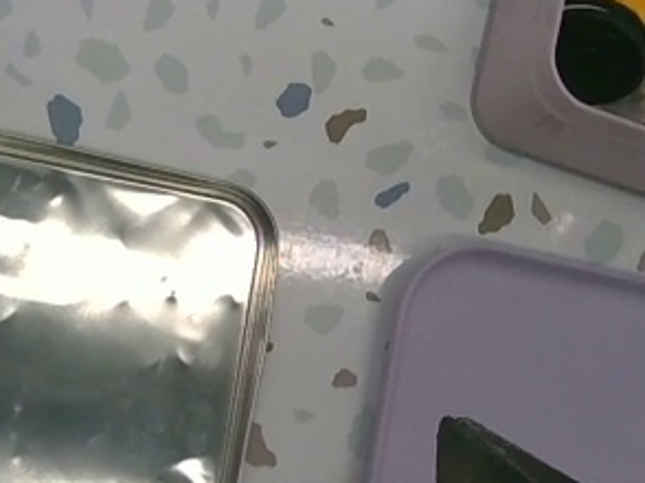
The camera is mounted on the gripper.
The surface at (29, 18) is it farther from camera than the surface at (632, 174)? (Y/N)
N.
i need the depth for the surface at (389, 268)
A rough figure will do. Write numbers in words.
Fourteen inches.
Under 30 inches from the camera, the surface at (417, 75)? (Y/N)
Y.
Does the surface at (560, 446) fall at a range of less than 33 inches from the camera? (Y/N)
Y.
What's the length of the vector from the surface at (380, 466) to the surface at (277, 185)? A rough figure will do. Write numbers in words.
Five inches.
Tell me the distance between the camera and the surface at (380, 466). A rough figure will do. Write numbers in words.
Thirteen inches.
